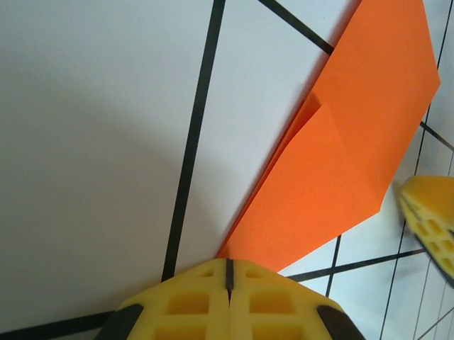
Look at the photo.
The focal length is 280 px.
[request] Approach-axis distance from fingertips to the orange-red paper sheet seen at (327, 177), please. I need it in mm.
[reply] about 43 mm
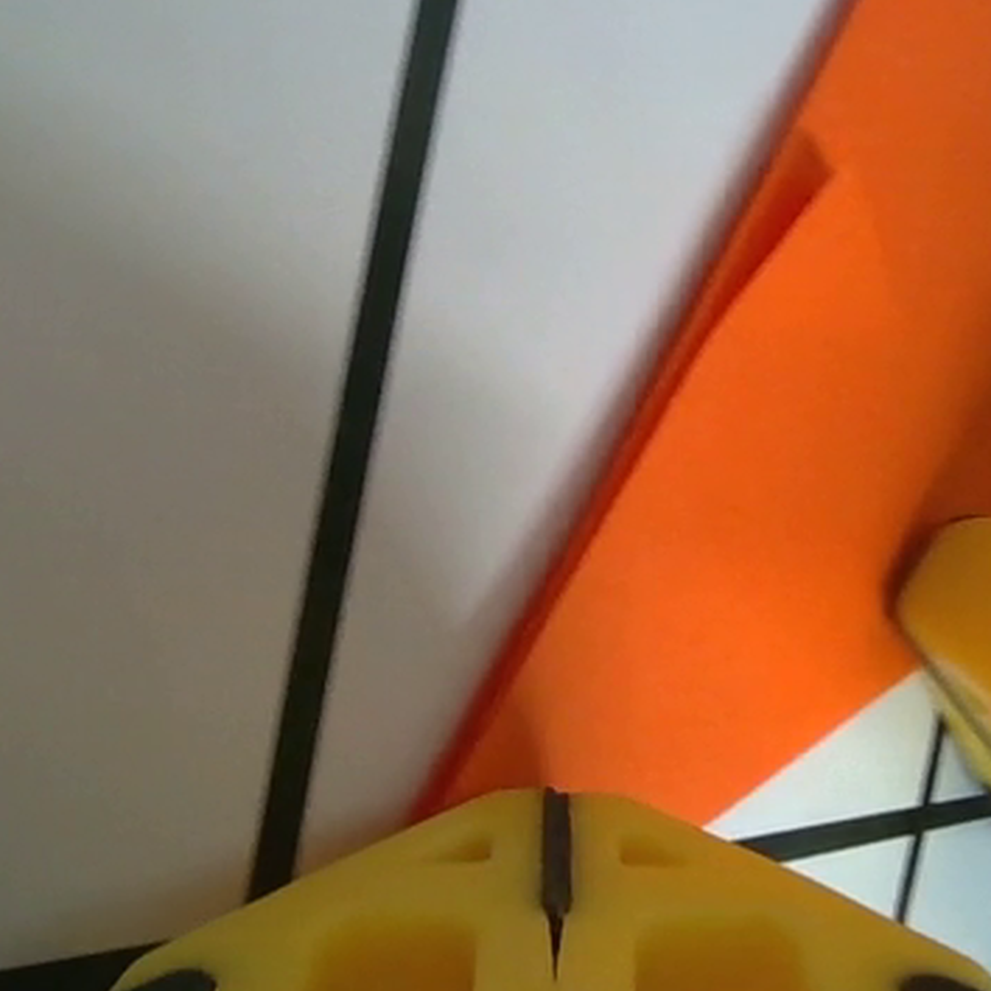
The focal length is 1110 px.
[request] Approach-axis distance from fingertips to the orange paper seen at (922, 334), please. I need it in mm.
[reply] about 54 mm
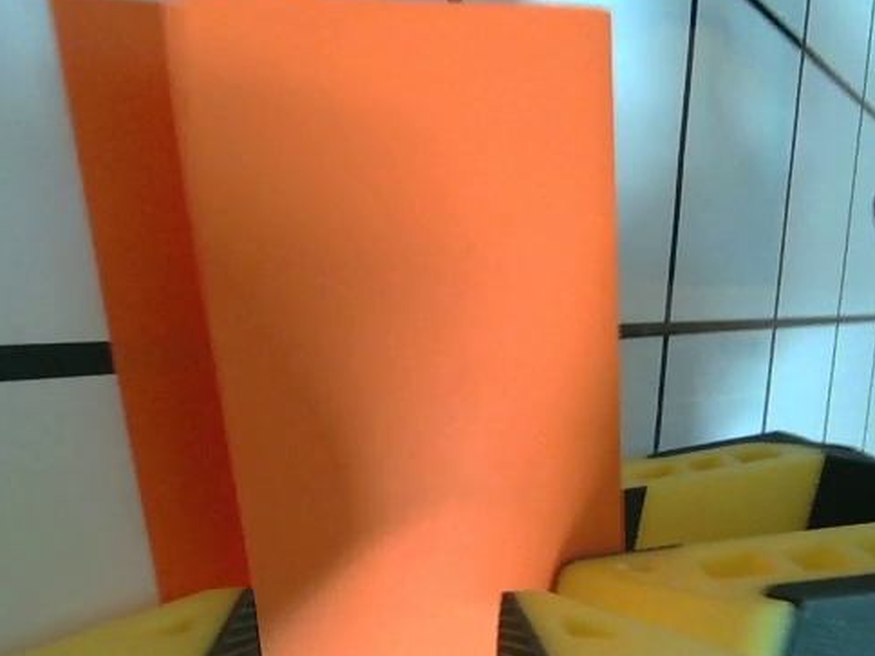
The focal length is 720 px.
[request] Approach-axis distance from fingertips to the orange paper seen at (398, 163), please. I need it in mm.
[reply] about 29 mm
